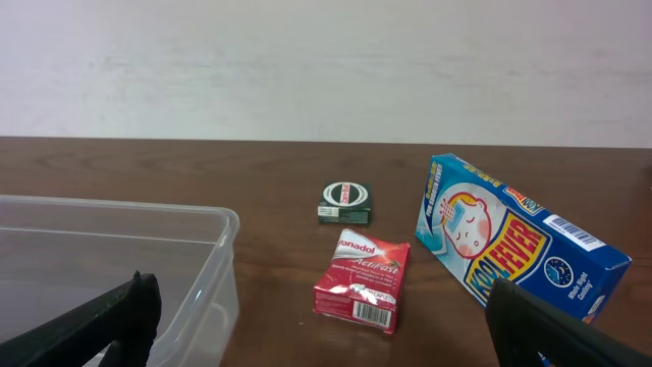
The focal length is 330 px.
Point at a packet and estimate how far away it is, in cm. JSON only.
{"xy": [359, 285], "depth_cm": 27.1}
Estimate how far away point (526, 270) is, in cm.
24.1
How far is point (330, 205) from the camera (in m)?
0.39
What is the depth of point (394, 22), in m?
0.51
